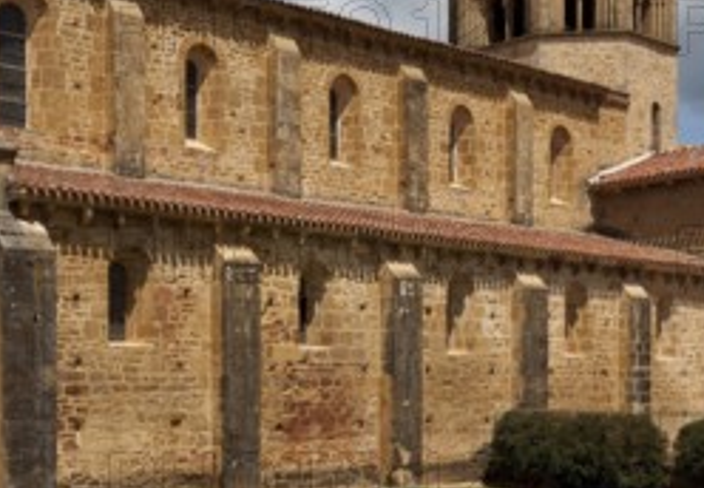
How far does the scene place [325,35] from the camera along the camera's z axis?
3130 cm

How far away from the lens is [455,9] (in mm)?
42421

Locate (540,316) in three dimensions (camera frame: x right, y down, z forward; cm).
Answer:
(398, 151, 3034)

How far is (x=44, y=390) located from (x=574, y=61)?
2153 cm

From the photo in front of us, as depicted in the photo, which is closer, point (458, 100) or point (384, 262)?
point (384, 262)

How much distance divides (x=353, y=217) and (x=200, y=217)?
4266mm

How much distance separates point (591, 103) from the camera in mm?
38148

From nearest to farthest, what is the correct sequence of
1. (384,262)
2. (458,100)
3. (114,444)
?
(114,444) < (384,262) < (458,100)

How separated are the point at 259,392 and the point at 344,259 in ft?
10.8

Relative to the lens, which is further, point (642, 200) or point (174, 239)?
point (642, 200)

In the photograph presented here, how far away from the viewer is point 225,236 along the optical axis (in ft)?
83.0

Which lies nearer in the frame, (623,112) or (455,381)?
(455,381)

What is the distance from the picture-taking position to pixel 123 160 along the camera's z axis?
89.0 ft

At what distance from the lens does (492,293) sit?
3001 centimetres

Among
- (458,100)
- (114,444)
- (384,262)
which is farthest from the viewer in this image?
(458,100)

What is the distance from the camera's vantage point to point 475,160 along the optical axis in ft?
115

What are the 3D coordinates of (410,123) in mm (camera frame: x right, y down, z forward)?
(1334, -2766, 32736)

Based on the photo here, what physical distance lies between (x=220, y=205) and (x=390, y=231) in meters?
3.95

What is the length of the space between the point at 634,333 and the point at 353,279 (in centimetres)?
821

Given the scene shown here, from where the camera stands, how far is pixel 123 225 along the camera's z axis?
78.4ft

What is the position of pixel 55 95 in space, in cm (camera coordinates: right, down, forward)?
(-551, -278, 2667)

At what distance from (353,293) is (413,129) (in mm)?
6555

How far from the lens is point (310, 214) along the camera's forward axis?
26958 mm
